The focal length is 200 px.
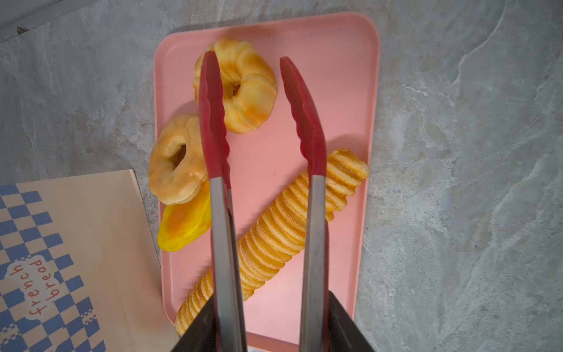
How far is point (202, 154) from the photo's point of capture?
0.212 m

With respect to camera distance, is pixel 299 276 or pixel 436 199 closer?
pixel 436 199

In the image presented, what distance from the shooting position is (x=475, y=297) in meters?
0.215

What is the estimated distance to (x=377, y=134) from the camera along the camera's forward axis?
21.8cm

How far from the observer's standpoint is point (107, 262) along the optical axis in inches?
9.47

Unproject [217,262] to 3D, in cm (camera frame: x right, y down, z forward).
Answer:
(-2.3, 2.9, 8.2)

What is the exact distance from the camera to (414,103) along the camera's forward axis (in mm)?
207

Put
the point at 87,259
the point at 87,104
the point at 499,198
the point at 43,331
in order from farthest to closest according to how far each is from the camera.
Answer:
the point at 87,104 → the point at 87,259 → the point at 499,198 → the point at 43,331

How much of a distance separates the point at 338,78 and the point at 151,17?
0.846 ft

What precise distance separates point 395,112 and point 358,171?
75mm

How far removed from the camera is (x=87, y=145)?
0.316 metres

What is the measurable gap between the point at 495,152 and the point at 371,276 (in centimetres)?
17.3

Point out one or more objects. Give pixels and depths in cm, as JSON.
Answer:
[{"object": "pink tray", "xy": [344, 61], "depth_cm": 21.3}]

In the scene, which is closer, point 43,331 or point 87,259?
point 43,331

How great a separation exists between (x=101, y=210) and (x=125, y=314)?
12.6 centimetres

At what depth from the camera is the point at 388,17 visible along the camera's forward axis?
0.664 feet

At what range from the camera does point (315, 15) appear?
0.212 m

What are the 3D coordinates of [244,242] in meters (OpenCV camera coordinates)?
(-0.034, 0.064, 0.243)
